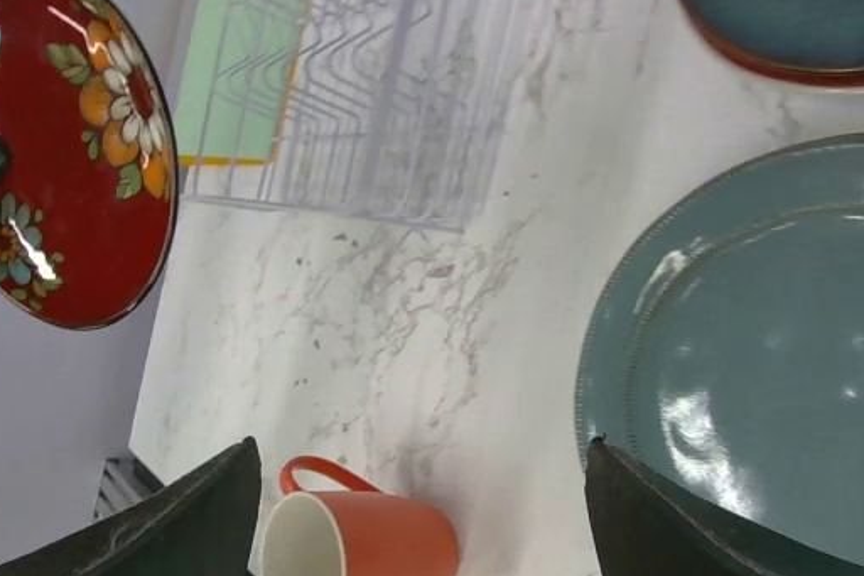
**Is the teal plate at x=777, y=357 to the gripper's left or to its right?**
right

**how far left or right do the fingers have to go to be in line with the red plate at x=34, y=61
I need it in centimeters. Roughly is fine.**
18 centimeters left

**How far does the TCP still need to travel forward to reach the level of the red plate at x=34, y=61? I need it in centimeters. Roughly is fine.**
roughly 22 centimeters

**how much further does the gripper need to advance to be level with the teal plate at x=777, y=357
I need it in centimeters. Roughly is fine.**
roughly 11 centimeters

